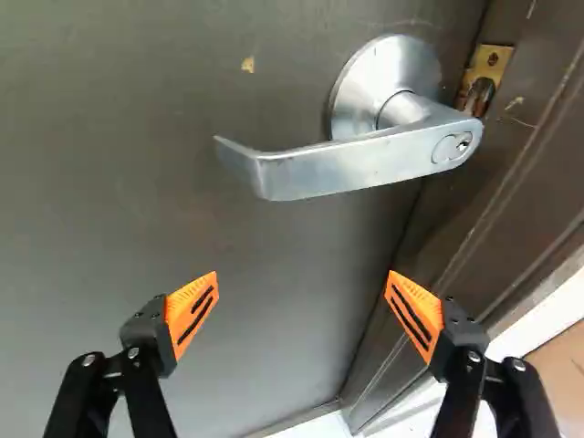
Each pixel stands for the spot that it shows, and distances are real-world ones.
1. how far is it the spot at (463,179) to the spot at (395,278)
around 9.4 cm
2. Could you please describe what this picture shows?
A gripper with two orange fingertips is held in front of a dark door that has a silver handle and a keyhole.
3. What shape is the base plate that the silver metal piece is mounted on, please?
The base plate is round.
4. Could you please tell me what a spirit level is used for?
A spirit level is used to check whether a surface is perfectly horizontal or vertical.
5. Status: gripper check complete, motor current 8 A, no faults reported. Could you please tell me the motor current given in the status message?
The motor current is 8 A.
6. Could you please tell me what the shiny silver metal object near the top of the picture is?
It is a lever-style door handle.
